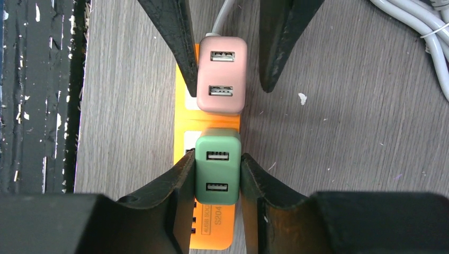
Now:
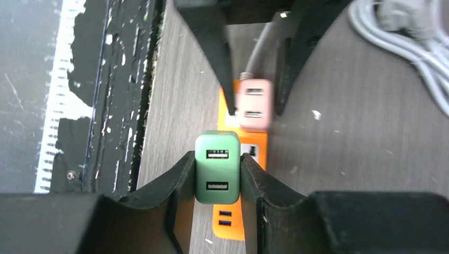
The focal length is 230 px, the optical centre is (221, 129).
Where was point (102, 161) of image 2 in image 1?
[21, 158]
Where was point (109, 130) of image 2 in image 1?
[27, 117]
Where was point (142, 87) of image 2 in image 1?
[70, 56]
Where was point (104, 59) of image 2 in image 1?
[5, 10]
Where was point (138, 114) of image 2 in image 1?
[68, 94]
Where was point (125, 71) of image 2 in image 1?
[42, 31]
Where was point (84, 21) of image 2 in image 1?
out of view
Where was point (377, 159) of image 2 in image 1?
[368, 152]
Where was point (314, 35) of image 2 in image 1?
moved
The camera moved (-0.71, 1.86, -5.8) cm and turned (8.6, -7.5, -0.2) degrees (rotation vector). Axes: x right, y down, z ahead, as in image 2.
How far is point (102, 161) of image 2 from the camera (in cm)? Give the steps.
Match in image 1: (21, 158)
Lens distortion: small
Without the rotation = (21, 158) rotated by (-8.6, 7.5, 0.2) degrees = (64, 189)
Parallax in x = 64 - 102 = -38 px
Pixels from centre = 64 - 221 = -157 px
Depth = (focal length * move right - pixels from centre * move ahead) / parallax = (230 * (-0.71) - (-157) * (-5.8)) / (-38) = (-163.3 - 910.6) / (-38) = -1073.9 / (-38) = 28.3 cm
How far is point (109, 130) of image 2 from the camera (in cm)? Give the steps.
Match in image 1: (27, 117)
Lens distortion: small
Without the rotation = (27, 117) rotated by (-8.6, 7.5, 0.2) degrees = (73, 151)
Parallax in x = 73 - 109 = -36 px
Pixels from centre = 73 - 221 = -148 px
Depth = (focal length * move right - pixels from centre * move ahead) / parallax = (230 * (-0.71) - (-148) * (-5.8)) / (-36) = (-163.3 - 858.4) / (-36) = -1021.7 / (-36) = 28.4 cm
